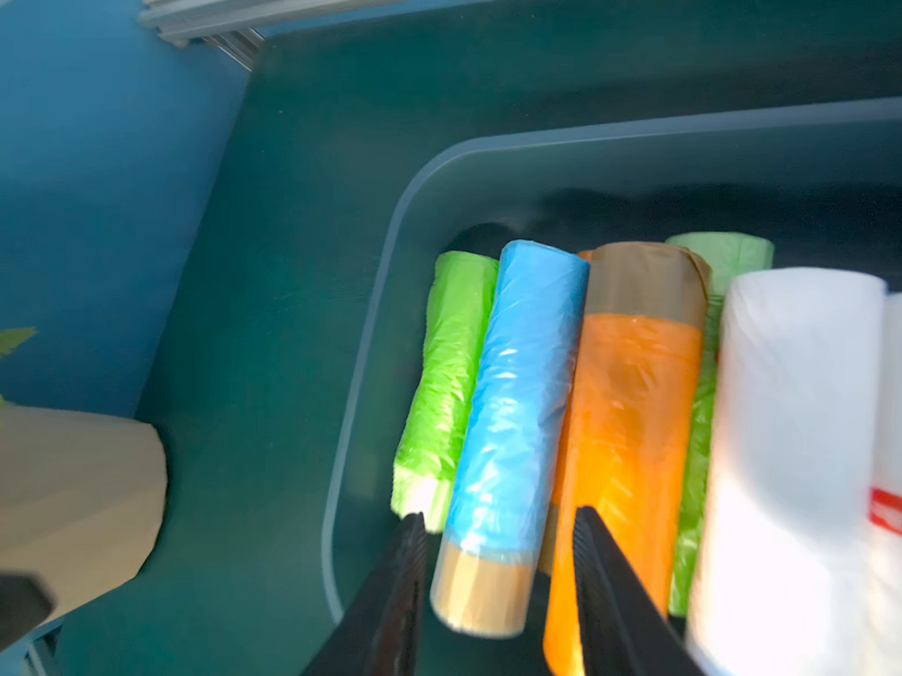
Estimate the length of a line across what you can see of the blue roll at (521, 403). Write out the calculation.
True size ≈ 3.8 cm
Edge pixels: (474, 394), (564, 412)
Apparent size = sqrt((564 - 474)^2 + (412 - 394)^2) = 92 px
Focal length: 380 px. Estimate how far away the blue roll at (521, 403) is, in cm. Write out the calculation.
Depth = focal length * true size / apparent size = 380 * 3.8 / 92 = 15.7 cm
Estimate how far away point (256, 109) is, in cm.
43.8
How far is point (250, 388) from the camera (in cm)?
35.7
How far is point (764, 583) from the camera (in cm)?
11.1
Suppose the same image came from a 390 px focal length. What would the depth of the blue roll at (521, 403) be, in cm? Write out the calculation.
Depth = focal length * true size / apparent size = 390 * 3.8 / 92 = 16.1 cm
